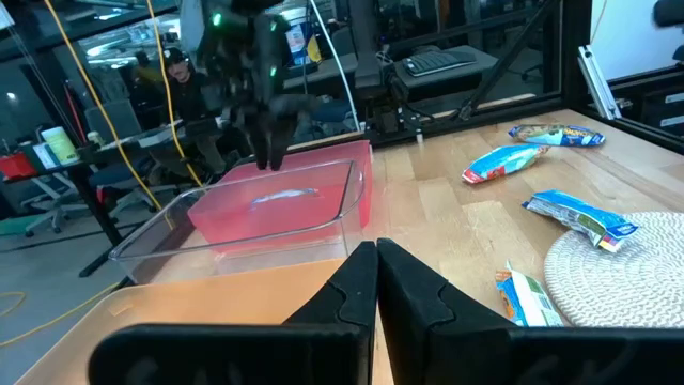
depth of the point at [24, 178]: 1.72 meters.
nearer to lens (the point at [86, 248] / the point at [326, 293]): The point at [326, 293].
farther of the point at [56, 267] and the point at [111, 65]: The point at [111, 65].
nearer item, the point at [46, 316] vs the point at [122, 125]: The point at [46, 316].
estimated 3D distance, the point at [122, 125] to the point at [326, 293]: 2.94 meters.
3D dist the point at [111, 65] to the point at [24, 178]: 1.58 meters.
